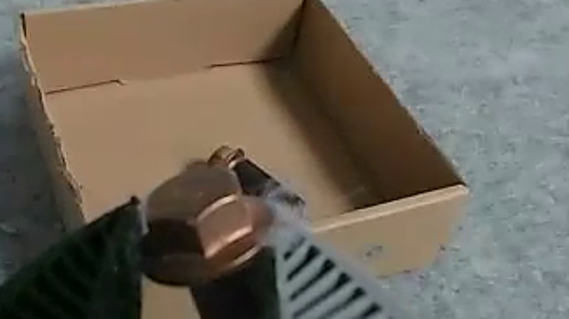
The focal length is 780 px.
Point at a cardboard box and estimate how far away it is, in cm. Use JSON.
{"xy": [143, 84], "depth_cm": 41.0}
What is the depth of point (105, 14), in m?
0.373
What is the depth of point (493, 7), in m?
0.513
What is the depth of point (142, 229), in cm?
11.5
